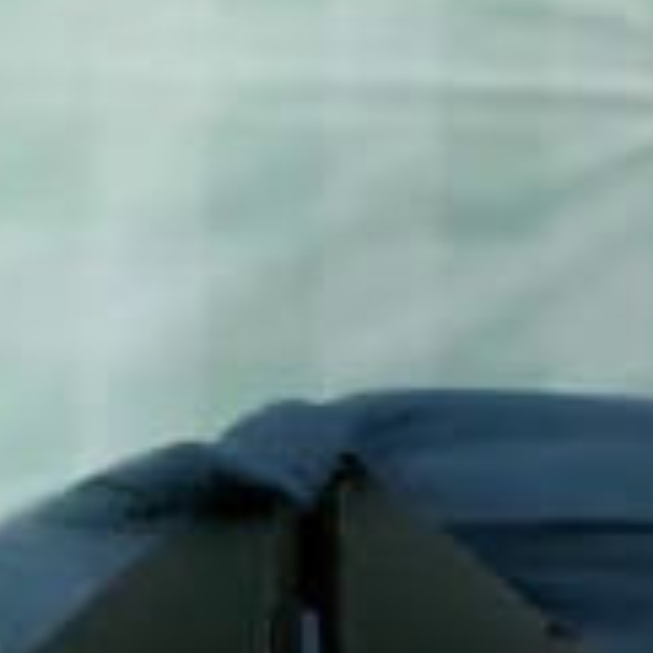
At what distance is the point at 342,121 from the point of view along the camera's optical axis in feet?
1.444

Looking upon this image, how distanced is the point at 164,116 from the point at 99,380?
0.090m

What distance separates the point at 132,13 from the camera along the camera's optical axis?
1.418 feet

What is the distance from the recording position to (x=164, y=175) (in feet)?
1.402

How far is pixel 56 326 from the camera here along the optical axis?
16.37 inches

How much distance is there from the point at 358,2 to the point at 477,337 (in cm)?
12.3

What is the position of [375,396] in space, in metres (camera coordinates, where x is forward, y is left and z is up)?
(0.419, -0.016, -0.023)

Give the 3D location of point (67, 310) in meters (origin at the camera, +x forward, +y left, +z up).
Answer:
(0.417, 0.083, 0.005)

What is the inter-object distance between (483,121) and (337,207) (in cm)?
6.0

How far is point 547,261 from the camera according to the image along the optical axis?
44.2 centimetres

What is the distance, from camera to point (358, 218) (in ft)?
1.429

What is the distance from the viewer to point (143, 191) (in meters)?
0.426

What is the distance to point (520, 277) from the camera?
439 mm

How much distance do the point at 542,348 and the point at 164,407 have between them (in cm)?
12.7

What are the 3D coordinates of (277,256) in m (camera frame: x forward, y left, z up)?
(0.430, 0.016, 0.023)

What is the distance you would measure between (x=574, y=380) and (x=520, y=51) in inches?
4.59

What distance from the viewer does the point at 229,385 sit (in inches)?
16.56

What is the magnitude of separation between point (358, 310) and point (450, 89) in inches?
3.34
